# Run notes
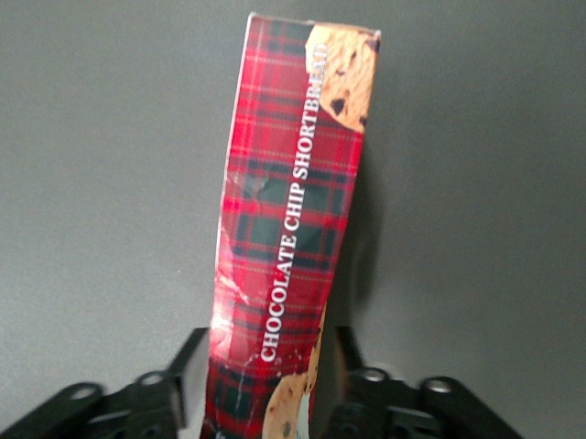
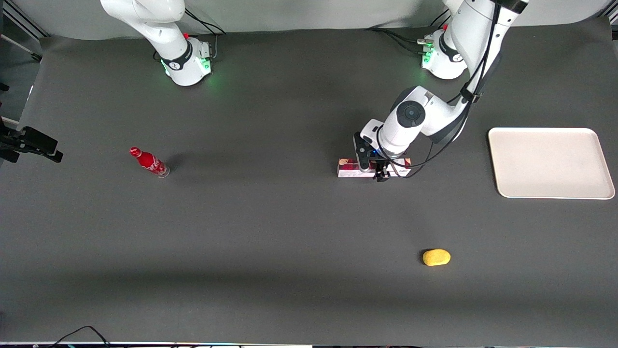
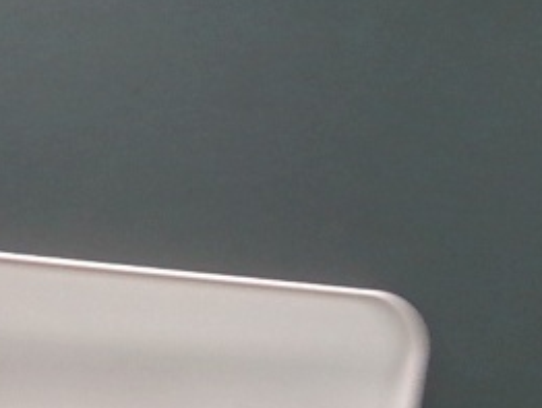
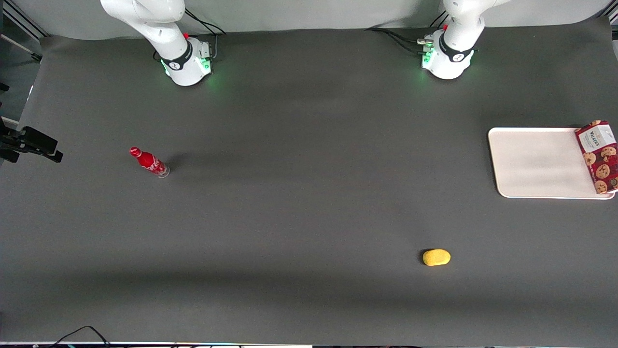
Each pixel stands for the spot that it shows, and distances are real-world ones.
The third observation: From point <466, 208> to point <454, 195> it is 1 cm.
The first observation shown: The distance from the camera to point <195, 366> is 14 cm.
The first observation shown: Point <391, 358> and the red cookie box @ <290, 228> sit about 11 cm from each other.
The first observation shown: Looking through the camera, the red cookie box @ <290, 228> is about 12 cm away.
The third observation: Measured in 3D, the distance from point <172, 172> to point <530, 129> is 20 cm.
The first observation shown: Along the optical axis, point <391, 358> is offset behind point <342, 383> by 7 cm.
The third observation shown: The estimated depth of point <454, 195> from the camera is 46 cm.
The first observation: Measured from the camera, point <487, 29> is 18 cm away.
